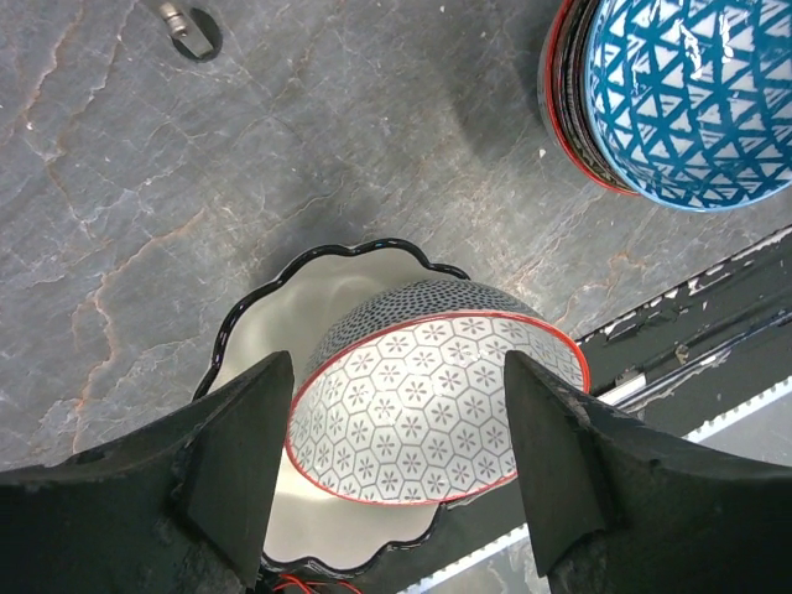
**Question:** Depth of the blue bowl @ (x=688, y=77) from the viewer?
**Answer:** 22.6 centimeters

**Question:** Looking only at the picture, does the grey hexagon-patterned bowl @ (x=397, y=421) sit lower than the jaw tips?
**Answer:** Yes

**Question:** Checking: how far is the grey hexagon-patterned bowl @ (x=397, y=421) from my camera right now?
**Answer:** 23.2 centimeters

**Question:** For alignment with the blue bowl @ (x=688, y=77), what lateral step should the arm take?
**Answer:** Right by 13.9 centimeters

